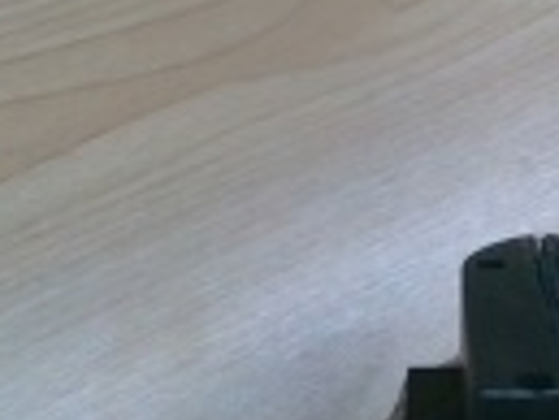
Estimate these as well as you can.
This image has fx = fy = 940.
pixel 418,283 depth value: 6 in
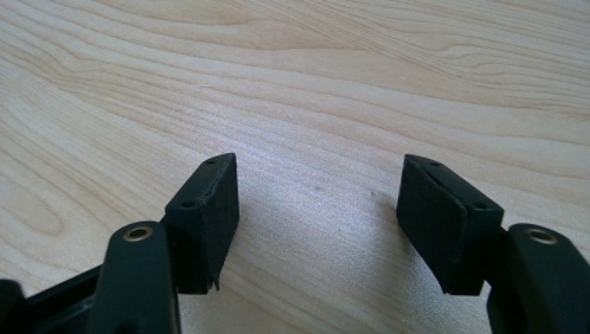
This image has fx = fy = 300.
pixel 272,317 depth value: 4 in
